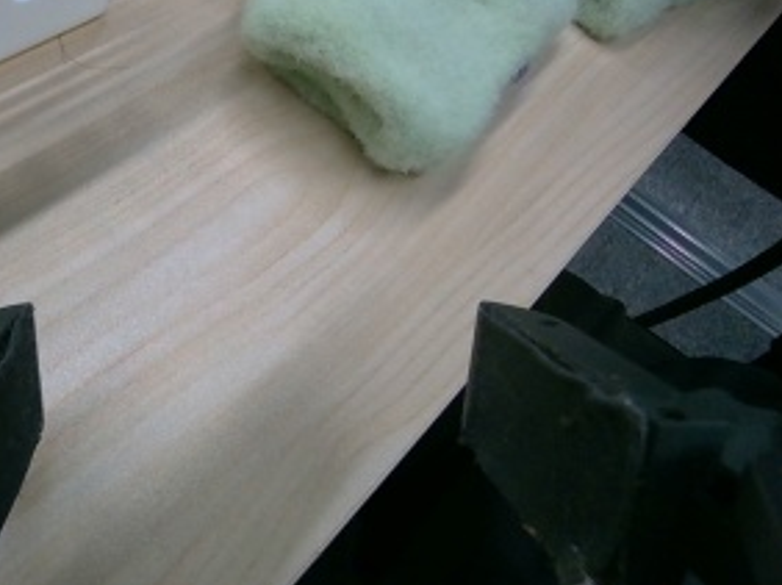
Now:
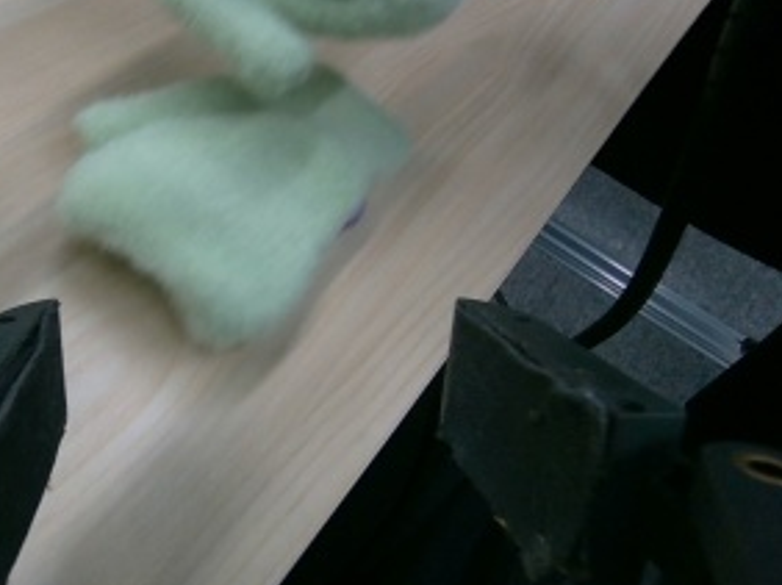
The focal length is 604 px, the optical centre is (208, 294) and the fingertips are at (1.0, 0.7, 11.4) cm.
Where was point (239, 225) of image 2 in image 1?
[432, 48]
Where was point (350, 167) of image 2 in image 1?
[529, 12]
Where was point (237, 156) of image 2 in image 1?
out of view
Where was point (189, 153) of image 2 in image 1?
out of view
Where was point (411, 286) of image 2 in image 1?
[574, 144]
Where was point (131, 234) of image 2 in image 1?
[332, 41]
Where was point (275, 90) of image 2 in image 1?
out of view
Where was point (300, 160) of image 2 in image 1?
out of view
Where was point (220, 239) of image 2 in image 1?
[416, 57]
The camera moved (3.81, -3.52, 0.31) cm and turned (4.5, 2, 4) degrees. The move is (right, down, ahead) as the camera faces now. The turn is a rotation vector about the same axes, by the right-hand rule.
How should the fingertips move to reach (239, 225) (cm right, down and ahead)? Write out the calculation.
Same point in image 1: (432, 48)
Lens distortion: small
Without the rotation = (432, 48) rotated by (-4.5, -2, -4) degrees = (387, 91)
Disparity in x = 387 - 239 = 148 px
Pixels from centre = 387 - 208 = 179 px
Depth = (focal length * move right - pixels from centre * move ahead) / disparity = (604 * 3.81 - 179 * 0.31) / 148 = (2301.24 - 55.49) / 148 = 2245.75 / 148 = 15.2 cm
Right of the camera = (x - centre x) * depth / focal length = (239 - 208) * 15.2 / 604 = 0.8 cm
Down from the camera = (y - centre y) * depth / focal length = (225 - 294) * 15.2 / 604 = -1.7 cm
Offset = (right, down, depth) - fingertips = (0.8, -1.7, 15.2) - (1.0, 0.7, 11.4) = (-0.2, -2.4, 3.8) cm
Between the fingers? no
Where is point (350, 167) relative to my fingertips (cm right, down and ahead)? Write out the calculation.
Same point in image 1: (529, 12)
Lens distortion: small
Without the rotation = (529, 12) rotated by (-4.5, -2, -4) degrees = (475, 52)
Disparity in x = 475 - 350 = 125 px
Pixels from centre = 475 - 208 = 267 px
Depth = (focal length * move right - pixels from centre * move ahead) / disparity = (604 * 3.81 - 267 * 0.31) / 125 = (2301.24 - 82.77) / 125 = 2218.47 / 125 = 17.7 cm
Right of the camera = (x - centre x) * depth / focal length = (350 - 208) * 17.7 / 604 = 4.2 cm
Down from the camera = (y - centre y) * depth / focal length = (167 - 294) * 17.7 / 604 = -3.7 cm
Offset = (right, down, depth) - fingertips = (4.2, -3.7, 17.7) - (1.0, 0.7, 11.4) = (3.2, -4.4, 6.3) cm
Between the fingers? no
